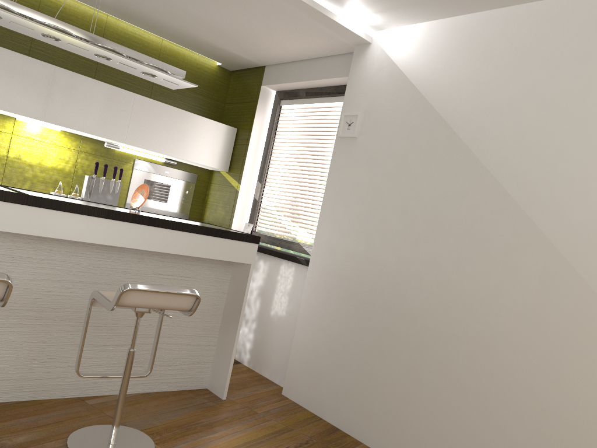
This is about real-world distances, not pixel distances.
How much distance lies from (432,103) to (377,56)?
0.66 meters

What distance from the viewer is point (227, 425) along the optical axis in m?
3.10

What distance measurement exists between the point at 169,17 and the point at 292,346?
2.75 meters

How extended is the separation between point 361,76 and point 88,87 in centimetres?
214

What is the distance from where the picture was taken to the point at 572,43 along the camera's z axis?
269 cm

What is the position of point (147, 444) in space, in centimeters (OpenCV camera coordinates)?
(-77, 112, 263)

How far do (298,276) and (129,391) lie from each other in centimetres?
150

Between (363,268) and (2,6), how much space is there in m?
2.52

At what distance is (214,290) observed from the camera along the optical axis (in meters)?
3.58

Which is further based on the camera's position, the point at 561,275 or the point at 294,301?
the point at 294,301

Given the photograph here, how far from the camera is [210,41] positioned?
4477mm

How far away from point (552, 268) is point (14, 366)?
2.87 m

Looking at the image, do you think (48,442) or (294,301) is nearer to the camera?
(48,442)

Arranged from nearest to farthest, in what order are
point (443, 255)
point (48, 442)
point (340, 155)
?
point (48, 442)
point (443, 255)
point (340, 155)

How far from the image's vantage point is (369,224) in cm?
350

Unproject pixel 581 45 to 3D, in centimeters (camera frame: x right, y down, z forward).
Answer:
(146, -92, 266)

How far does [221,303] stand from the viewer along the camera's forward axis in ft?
11.9

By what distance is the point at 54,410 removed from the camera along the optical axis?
2.82 metres

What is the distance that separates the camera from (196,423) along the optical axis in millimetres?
3032

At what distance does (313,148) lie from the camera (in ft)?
43.3

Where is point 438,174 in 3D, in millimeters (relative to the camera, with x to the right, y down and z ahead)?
(856, -306, 3169)

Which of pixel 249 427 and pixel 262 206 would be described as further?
pixel 262 206

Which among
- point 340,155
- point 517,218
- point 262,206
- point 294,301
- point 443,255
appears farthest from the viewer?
point 262,206
